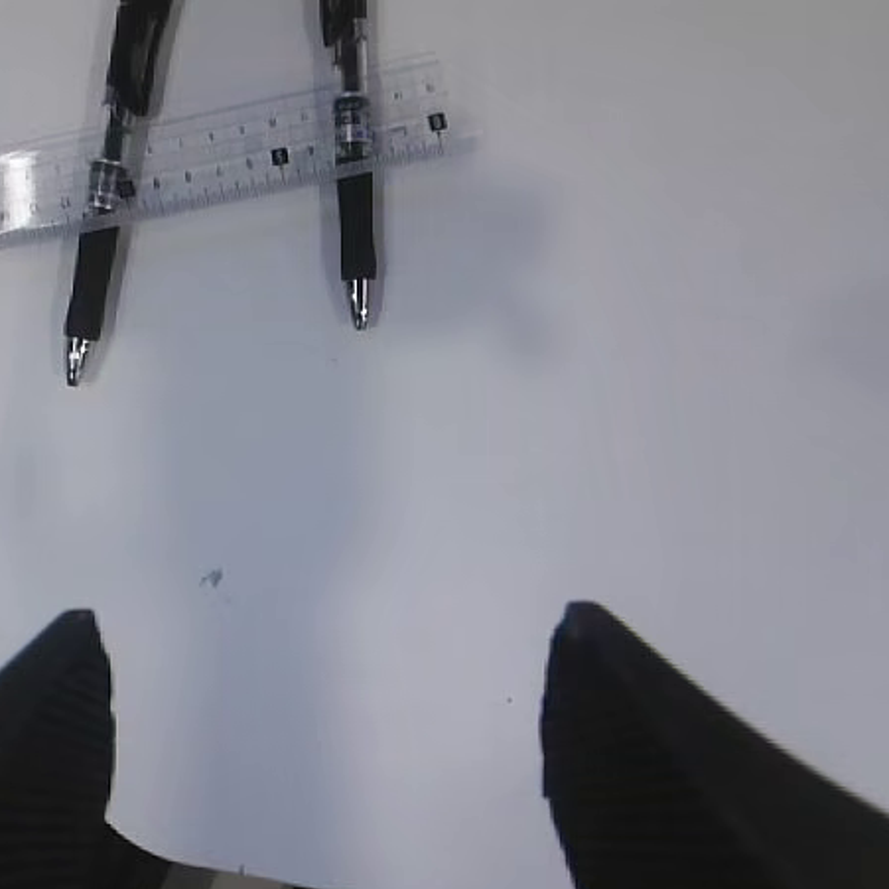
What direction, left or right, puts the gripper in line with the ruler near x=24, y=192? Pretty sure it's left.
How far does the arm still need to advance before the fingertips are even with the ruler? Approximately 21.7 cm.
